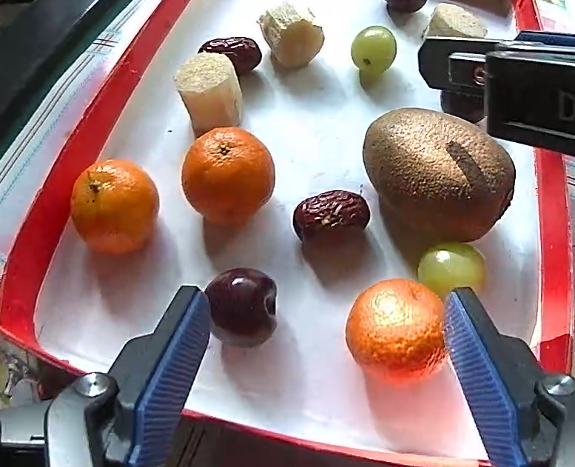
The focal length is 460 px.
Give the depth of the spot at pixel 92,348 relative to the camera. 16.6 centimetres
Of the two, the spot at pixel 485,301 and the spot at pixel 38,414, which is closest to the camera? The spot at pixel 38,414
Tell which is farther away: the spot at pixel 340,267 or the spot at pixel 436,65. The spot at pixel 340,267
What's the camera's distance to the spot at pixel 314,133? 20.7 centimetres
From where this photo was taken, how far away is the spot at pixel 199,77? 18.7 centimetres
